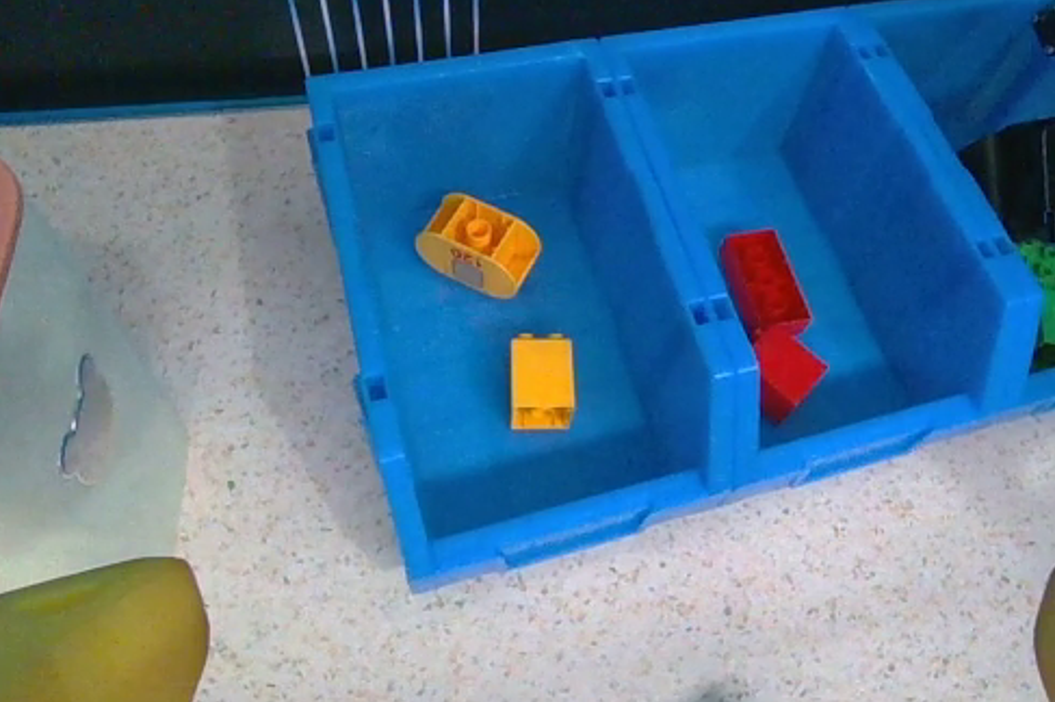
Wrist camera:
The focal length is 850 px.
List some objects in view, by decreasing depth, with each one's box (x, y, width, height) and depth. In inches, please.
- blue plastic bin: [604, 11, 438, 474]; 20.9 in
- red toy brick: [721, 230, 91, 110]; 19.2 in
- blue plastic bin: [310, 46, 424, 541]; 18.9 in
- yellow toy brick: [416, 193, 126, 106]; 18.2 in
- red toy brick: [754, 332, 74, 90]; 17.9 in
- yellow toy brick: [511, 336, 65, 95]; 17.2 in

